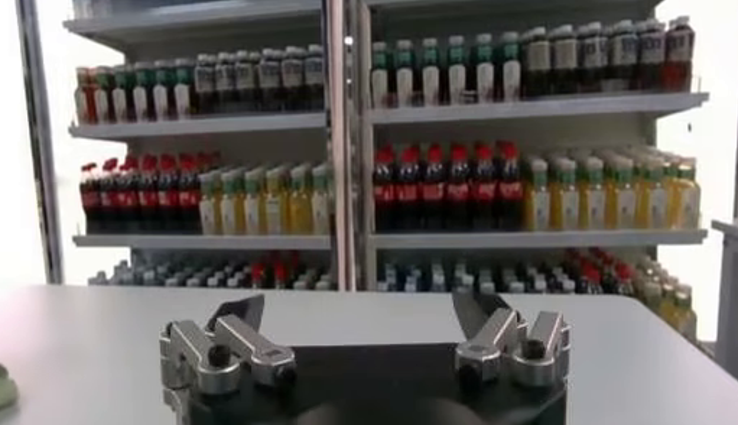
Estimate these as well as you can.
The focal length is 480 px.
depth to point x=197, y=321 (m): 0.59
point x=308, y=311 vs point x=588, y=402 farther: point x=308, y=311
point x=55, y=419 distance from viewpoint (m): 0.39
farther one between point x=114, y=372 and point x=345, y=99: point x=345, y=99
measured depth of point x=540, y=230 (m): 1.32
